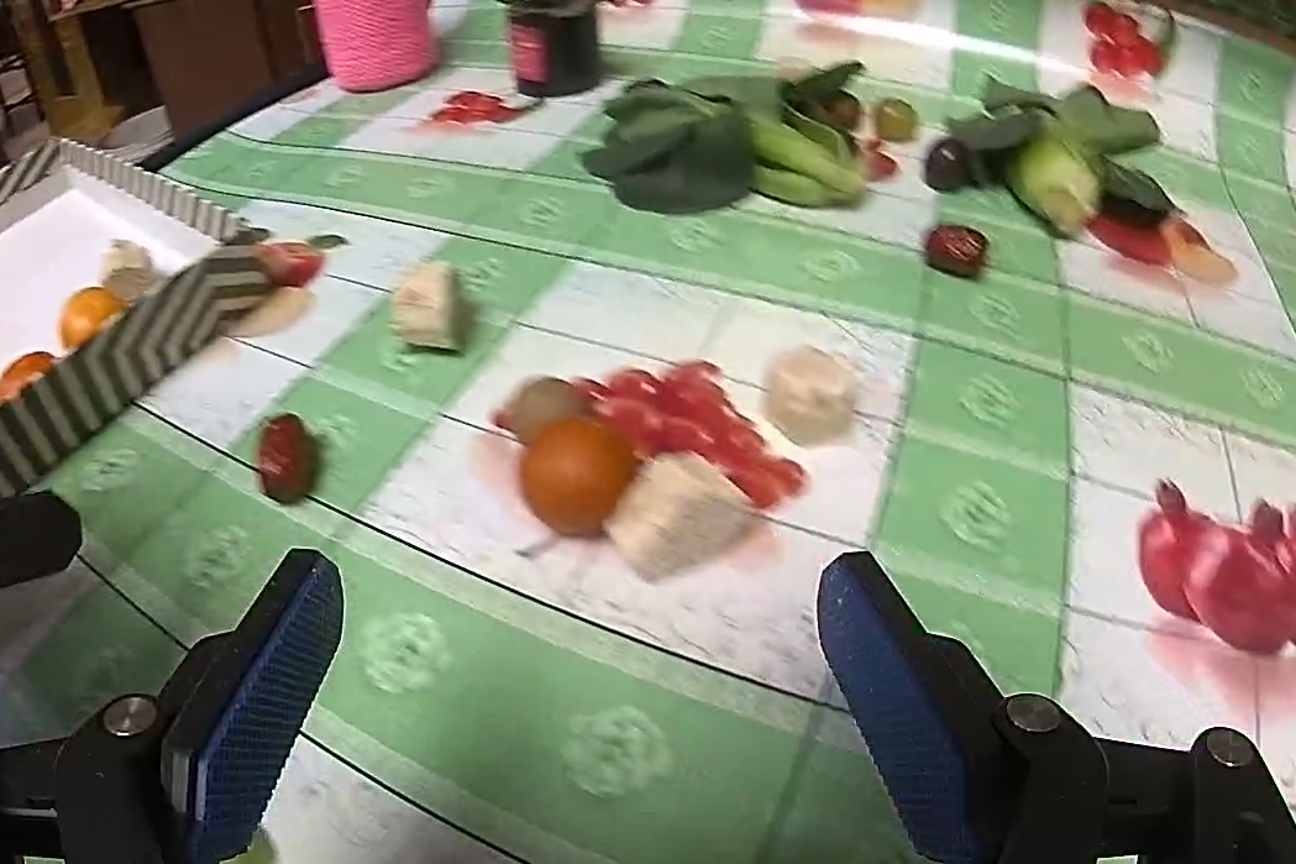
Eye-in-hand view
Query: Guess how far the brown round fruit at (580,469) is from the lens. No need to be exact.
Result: About 18 cm.
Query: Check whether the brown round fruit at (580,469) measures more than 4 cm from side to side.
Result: No
